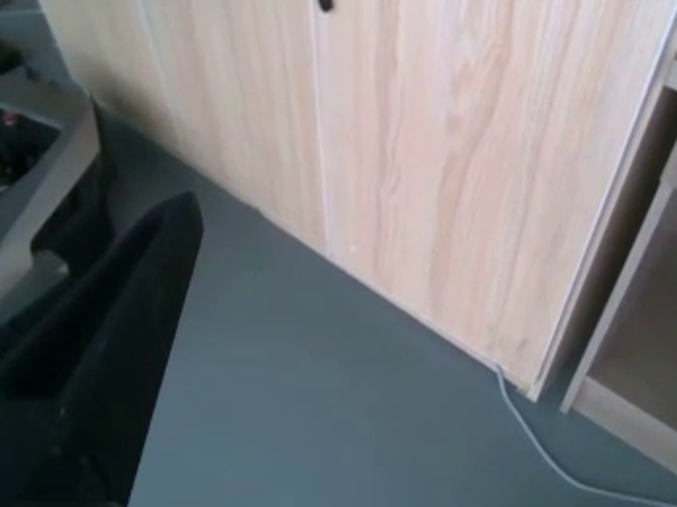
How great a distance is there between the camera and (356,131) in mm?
872

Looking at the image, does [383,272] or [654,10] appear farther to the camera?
[383,272]

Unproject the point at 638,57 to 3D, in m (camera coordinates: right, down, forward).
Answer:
(0.274, -0.179, 0.557)

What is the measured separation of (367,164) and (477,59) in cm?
26.5

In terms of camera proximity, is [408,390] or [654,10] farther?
[408,390]

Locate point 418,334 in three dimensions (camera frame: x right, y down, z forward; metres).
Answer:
(0.138, 0.140, 1.090)

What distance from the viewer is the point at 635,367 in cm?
94.2

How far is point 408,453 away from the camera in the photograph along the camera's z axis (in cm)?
98.2

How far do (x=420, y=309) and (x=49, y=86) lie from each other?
0.766 m

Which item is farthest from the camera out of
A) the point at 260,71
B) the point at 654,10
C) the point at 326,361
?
the point at 326,361

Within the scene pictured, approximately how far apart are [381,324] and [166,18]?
60.9 centimetres

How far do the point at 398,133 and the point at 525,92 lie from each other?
20.0cm

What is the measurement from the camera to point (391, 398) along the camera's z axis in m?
1.030

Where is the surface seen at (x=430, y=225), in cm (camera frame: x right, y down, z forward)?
(12.9, -3.8, 88.8)

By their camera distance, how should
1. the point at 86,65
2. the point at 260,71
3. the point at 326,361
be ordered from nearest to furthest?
1. the point at 260,71
2. the point at 326,361
3. the point at 86,65

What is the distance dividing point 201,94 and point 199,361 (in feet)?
1.465

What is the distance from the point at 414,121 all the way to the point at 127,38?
1.992ft

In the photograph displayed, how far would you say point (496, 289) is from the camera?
0.884m

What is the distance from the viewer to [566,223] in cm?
73.0

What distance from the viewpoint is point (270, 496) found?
0.954m

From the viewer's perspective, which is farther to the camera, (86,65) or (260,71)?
(86,65)

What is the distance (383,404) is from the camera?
102.5 centimetres

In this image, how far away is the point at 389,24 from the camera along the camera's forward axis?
2.357ft
